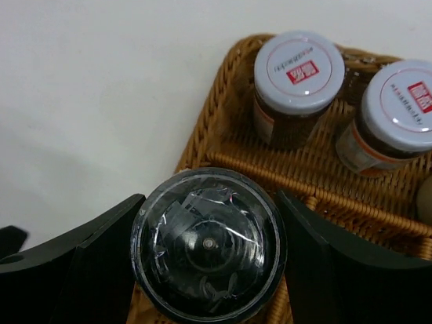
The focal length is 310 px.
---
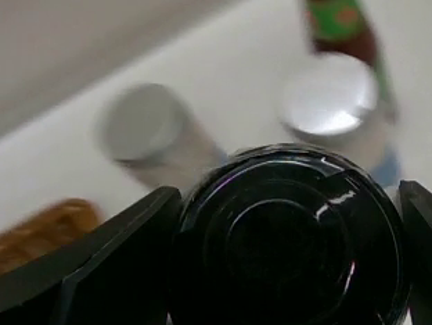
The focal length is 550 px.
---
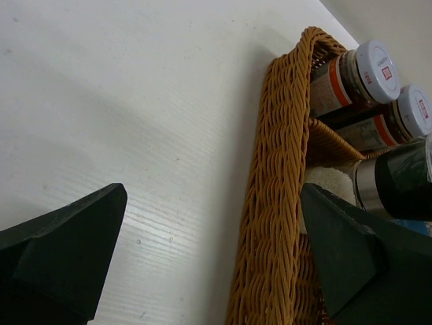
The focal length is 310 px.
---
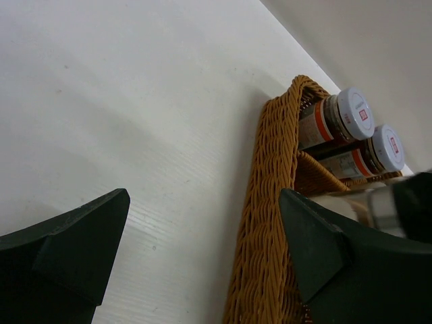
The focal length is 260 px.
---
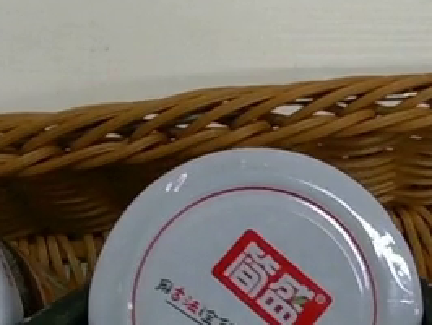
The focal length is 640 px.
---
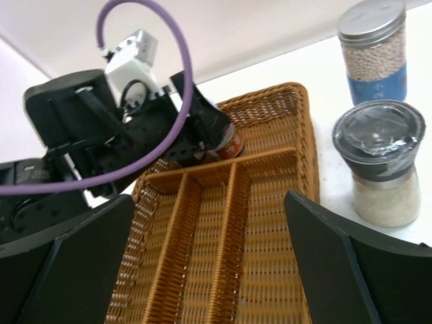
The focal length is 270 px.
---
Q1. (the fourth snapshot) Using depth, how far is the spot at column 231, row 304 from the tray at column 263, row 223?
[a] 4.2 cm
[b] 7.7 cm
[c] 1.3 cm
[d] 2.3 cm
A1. [b] 7.7 cm

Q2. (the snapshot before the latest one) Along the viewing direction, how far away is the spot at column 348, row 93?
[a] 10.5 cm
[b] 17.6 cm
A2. [b] 17.6 cm

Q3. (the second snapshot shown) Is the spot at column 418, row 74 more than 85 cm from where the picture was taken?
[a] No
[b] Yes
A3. [a] No

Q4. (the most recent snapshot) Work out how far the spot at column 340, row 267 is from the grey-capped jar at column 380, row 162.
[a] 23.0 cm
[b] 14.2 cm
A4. [b] 14.2 cm

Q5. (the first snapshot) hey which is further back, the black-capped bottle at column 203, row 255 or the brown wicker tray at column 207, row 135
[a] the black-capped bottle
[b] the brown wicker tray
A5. [b] the brown wicker tray

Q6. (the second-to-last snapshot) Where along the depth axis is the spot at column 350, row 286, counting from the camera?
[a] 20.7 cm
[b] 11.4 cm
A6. [b] 11.4 cm

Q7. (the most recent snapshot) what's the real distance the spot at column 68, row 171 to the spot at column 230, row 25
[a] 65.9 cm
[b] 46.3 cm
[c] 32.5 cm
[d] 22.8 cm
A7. [b] 46.3 cm

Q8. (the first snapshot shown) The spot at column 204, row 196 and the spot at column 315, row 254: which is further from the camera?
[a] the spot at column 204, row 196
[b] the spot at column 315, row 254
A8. [a] the spot at column 204, row 196

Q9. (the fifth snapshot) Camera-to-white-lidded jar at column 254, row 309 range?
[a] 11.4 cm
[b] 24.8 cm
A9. [a] 11.4 cm

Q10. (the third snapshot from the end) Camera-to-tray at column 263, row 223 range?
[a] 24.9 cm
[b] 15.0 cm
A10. [a] 24.9 cm

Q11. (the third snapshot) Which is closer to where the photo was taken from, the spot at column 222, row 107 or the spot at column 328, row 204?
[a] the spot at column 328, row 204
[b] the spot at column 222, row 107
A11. [a] the spot at column 328, row 204

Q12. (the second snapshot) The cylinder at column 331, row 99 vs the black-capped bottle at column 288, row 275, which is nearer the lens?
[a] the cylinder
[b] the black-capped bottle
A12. [b] the black-capped bottle

